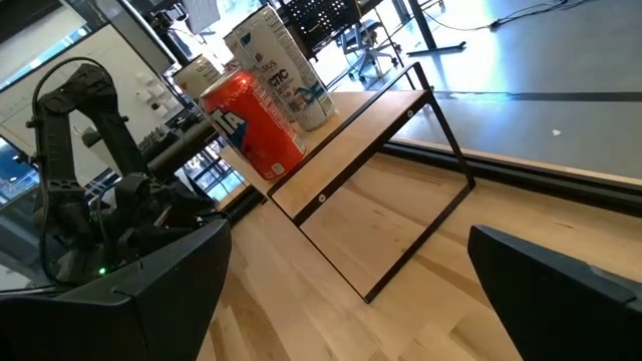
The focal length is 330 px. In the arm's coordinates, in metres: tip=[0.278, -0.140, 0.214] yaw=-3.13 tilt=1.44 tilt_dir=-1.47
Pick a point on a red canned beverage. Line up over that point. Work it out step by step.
Red canned beverage: pixel (248, 119)
Going straight down, the gripper lands: below the image
Gap right in the image ≈ -0.100 m
Gap up in the image ≈ 0.236 m
Image right, in the arm's axes = (cos(yaw), sin(yaw)) = (cos(-3.13), sin(-3.13)) = (-1.000, -0.012)
Image up, in the arm's axes = (-sin(yaw), cos(yaw)) = (0.012, -1.000)
Move = gap right × image right + gap up × image up = -0.100 × (-1.000, -0.012) + 0.236 × (0.012, -1.000) = (0.103, -0.235) m
Target = tip + move = (0.278, -0.140) + (0.103, -0.235) = (0.381, -0.375) m
Distance to move = √(0.103² + (-0.235)²) = 0.257 m
Already lined up (within 0.02 m)? 0.257 ≥ 0.02, so no
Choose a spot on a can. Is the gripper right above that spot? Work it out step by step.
Can: pixel (259, 41)
Going straight down, the gripper lands: below the image
Gap right in the image ≈ -0.064 m
Gap up in the image ≈ 0.322 m
Image right, in the arm's axes = (cos(yaw), sin(yaw)) = (cos(-3.13), sin(-3.13)) = (-1.000, -0.012)
Image up, in the arm's axes = (-sin(yaw), cos(yaw)) = (0.012, -1.000)
Move = gap right × image right + gap up × image up = -0.064 × (-1.000, -0.012) + 0.322 × (0.012, -1.000) = (0.068, -0.321) m
Target = tip + move = (0.278, -0.140) + (0.068, -0.321) = (0.346, -0.461) m
Distance to move = √(0.068² + (-0.321)²) = 0.328 m
Lined up (within 0.02 m)? 0.328 ≥ 0.02, so no
